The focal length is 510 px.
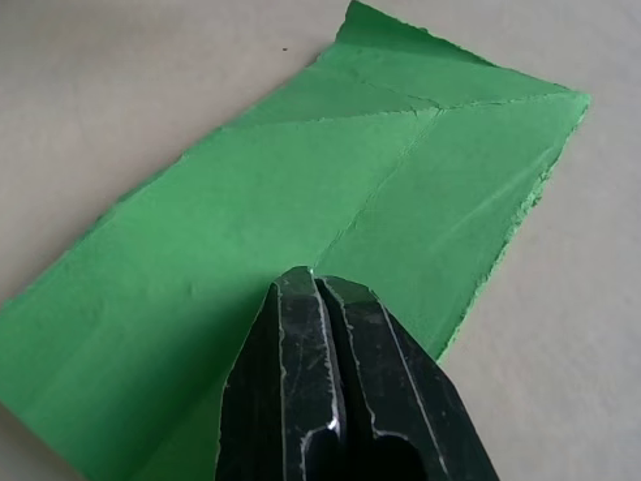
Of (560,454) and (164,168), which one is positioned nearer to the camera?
(560,454)

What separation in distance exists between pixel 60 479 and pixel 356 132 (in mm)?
99

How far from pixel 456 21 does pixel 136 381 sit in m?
0.145

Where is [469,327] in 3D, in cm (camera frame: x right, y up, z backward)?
(3.0, -1.8, -10.6)

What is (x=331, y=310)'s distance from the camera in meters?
0.080

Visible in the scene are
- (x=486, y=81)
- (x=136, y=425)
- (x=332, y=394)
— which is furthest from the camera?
(x=486, y=81)

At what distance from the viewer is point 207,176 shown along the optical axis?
0.402 feet

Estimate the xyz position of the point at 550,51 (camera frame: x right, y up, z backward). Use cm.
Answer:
(6.9, 5.7, -15.5)

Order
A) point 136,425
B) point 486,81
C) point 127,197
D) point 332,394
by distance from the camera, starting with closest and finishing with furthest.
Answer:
point 332,394
point 136,425
point 127,197
point 486,81

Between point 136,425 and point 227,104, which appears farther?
point 227,104

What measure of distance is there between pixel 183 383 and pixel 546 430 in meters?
0.067

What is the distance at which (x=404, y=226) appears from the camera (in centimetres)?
11.8

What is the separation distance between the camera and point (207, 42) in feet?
0.545

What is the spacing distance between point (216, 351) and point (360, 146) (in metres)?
0.062

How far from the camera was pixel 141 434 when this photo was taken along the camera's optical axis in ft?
0.286

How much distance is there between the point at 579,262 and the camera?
0.114 meters

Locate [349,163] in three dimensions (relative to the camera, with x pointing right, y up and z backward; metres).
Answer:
(0.007, 0.019, -0.126)

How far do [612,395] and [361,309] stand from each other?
5.5 centimetres

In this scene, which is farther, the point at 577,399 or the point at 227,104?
the point at 227,104

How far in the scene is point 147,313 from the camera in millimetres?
99

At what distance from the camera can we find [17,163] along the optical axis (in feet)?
0.437

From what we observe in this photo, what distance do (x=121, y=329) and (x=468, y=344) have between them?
6.8cm

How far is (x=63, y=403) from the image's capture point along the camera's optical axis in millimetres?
87
